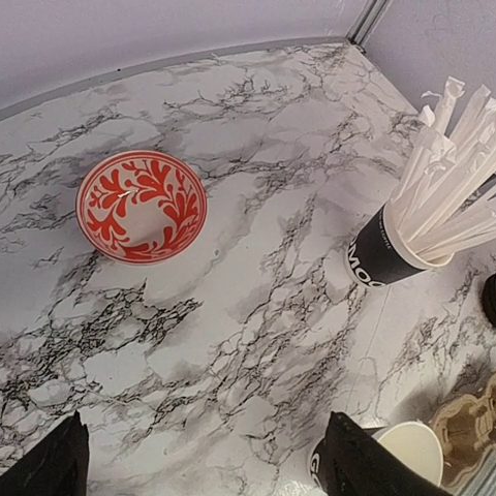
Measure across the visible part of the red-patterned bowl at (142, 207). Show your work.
Actual span ≈ 11.4 cm
Edge pixels: (76, 207), (206, 207)
Span in the image = 206 - 76 = 130 px
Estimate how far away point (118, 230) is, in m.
0.329
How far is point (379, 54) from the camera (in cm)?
61.7
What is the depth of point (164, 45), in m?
0.459
